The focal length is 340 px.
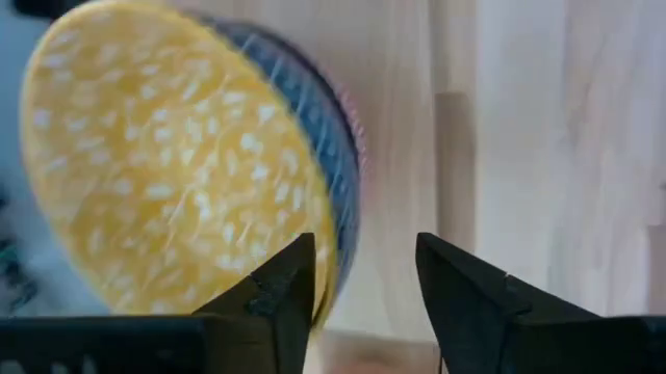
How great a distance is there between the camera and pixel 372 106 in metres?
0.185

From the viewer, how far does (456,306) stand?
78mm

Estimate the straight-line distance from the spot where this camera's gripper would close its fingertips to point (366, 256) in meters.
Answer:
0.105

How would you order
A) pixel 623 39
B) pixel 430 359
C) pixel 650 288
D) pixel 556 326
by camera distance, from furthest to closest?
1. pixel 430 359
2. pixel 650 288
3. pixel 623 39
4. pixel 556 326

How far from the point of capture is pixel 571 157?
19.6cm

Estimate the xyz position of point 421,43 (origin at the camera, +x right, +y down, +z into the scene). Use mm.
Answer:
(43, -74, 168)

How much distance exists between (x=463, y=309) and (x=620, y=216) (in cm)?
18.5

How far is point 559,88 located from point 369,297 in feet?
0.551

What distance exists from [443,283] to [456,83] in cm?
15.9

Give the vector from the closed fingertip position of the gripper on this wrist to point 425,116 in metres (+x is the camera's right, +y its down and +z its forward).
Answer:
(0.037, -0.058, 0.067)

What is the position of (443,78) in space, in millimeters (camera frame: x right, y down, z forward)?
(67, -70, 209)

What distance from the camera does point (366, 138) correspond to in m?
0.191

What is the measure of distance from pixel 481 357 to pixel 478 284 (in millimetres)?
15

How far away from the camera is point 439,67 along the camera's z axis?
0.208 meters

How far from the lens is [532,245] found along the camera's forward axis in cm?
21.8

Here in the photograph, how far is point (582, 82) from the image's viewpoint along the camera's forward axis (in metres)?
0.185

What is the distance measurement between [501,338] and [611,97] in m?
0.188

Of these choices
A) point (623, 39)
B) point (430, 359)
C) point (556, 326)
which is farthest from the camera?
point (430, 359)

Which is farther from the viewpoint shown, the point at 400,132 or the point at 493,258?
the point at 493,258

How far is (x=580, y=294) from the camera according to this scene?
216mm

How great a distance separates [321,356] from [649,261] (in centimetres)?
25.3

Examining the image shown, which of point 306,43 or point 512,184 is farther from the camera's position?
point 512,184

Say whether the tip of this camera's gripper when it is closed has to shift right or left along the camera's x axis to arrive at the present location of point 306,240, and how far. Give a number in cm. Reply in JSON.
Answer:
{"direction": "left", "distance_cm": 1.9}

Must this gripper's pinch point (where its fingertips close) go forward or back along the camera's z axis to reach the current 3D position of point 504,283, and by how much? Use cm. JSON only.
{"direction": "back", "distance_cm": 3.9}

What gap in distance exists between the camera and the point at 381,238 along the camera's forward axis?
0.205m

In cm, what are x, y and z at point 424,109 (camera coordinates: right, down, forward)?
(4.6, -4.3, 17.6)
